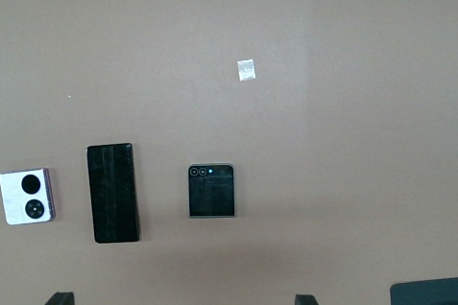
* **the long slim black phone at pixel 108,162_width:** 7.2 centimeters
* **the long slim black phone at pixel 108,162 observed depth:** 58.6 centimeters
* **the long slim black phone at pixel 108,162 len:** 15.6 centimeters
